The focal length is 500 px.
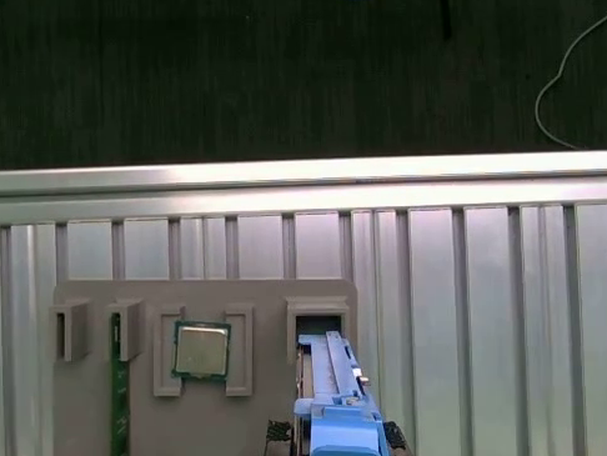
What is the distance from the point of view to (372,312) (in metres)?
0.342

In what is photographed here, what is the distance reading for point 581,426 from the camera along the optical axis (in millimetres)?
341

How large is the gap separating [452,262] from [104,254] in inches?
9.54

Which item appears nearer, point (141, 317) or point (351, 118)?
point (141, 317)

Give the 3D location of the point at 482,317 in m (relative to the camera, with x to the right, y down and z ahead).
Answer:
(0.125, 0.063, 0.343)

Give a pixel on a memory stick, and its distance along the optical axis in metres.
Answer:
(120, 395), 0.317 metres

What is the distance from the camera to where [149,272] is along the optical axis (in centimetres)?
34.1

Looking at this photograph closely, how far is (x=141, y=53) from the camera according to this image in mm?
1170

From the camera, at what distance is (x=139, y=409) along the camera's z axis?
0.332 meters

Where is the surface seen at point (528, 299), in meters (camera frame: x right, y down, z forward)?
(0.158, 0.050, 0.344)

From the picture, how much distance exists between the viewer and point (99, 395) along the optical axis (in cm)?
33.2

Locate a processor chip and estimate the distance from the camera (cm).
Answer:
(202, 350), 32.1 cm

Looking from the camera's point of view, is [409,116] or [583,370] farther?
[409,116]

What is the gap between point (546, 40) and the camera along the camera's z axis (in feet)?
3.910

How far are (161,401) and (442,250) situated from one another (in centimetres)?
21.8

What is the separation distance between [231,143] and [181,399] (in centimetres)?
89.4

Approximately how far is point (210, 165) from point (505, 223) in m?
0.211

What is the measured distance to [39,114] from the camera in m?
1.165
